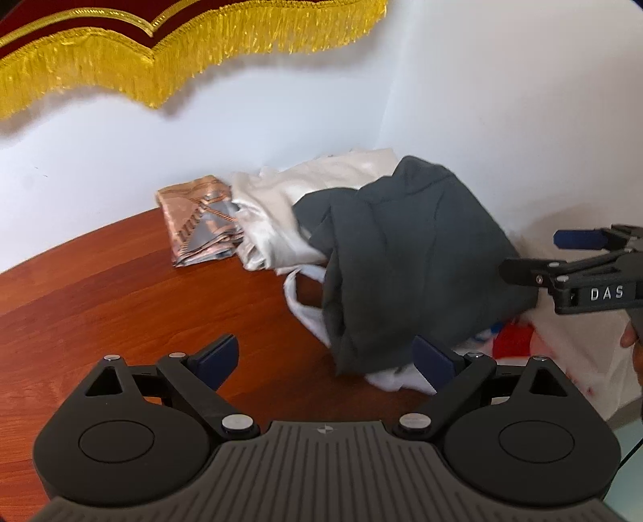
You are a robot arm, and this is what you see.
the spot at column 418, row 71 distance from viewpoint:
47.2cm.
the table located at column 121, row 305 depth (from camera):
32.8cm.
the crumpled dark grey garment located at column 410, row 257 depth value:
32.2cm.
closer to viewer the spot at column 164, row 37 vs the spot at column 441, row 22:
The spot at column 164, row 37.
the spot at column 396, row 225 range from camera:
32.6cm.
